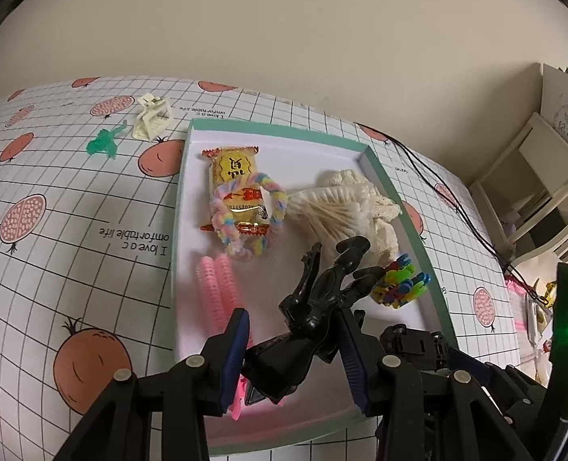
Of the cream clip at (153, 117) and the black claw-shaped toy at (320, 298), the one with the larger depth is the cream clip.
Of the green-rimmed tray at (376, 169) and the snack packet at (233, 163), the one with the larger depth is the green-rimmed tray.
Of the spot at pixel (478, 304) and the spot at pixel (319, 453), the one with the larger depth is the spot at pixel (478, 304).
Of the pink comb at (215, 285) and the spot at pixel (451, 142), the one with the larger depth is the spot at pixel (451, 142).
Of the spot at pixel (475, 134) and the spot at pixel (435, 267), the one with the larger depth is the spot at pixel (475, 134).
